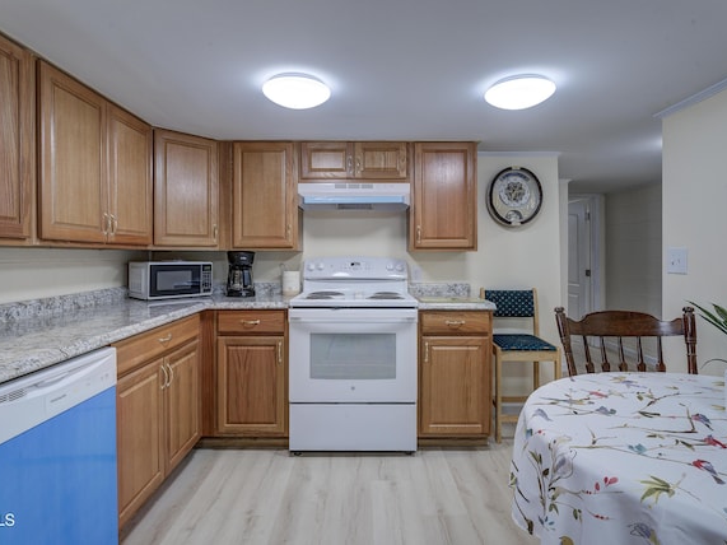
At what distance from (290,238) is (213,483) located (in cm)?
154

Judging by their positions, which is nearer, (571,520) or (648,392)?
(571,520)

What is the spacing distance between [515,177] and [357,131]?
1370 mm

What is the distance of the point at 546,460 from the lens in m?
0.83

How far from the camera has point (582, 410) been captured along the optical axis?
999mm

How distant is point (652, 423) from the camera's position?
0.93 meters

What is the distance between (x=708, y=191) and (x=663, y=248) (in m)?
0.43

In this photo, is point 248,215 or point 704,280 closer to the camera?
point 704,280

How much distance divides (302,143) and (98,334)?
1792 millimetres

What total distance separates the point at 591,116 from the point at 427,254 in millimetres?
1351

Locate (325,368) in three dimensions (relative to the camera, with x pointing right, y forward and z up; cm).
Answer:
(-24, 239, -59)

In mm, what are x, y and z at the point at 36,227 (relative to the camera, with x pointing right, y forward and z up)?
(-1356, 1573, 187)

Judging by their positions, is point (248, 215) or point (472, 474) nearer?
point (472, 474)

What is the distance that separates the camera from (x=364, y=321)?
92.7 inches

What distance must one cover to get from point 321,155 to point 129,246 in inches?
53.0

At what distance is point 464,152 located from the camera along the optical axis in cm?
272

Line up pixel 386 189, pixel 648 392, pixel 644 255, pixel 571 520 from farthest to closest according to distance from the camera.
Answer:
pixel 644 255
pixel 386 189
pixel 648 392
pixel 571 520

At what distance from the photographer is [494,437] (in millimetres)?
2657

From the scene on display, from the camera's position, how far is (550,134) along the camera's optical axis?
2.64 meters

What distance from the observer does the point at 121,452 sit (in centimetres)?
159

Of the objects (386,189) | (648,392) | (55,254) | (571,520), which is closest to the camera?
(571,520)

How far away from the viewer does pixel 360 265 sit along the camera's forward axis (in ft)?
9.57

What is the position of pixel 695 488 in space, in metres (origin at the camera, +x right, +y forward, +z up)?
(0.55, 0.65, -0.36)
